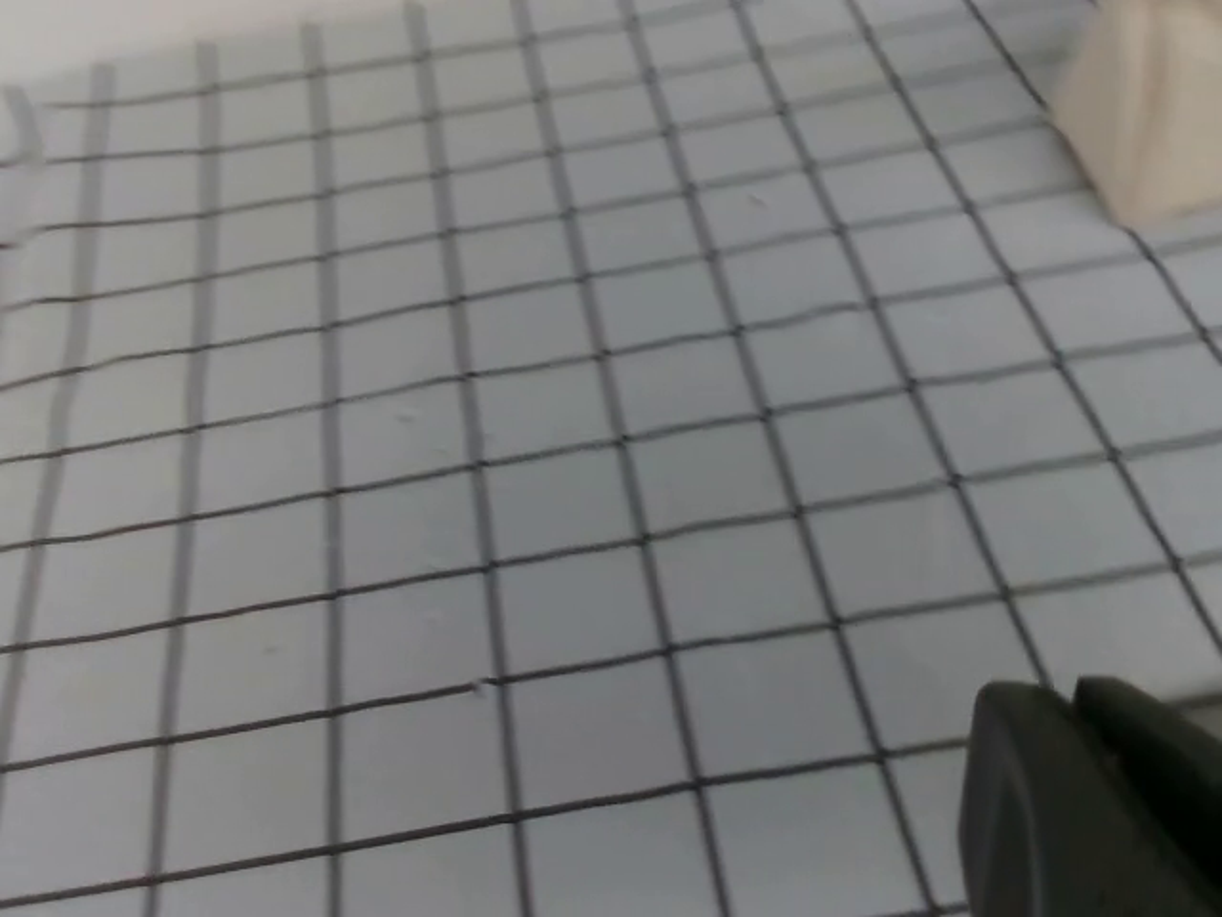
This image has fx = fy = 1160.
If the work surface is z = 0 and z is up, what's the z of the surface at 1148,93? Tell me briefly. It's 0.050 m up.
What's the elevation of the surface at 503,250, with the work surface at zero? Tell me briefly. Its height is 0.000 m.
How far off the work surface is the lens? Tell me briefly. It's 0.287 m up.
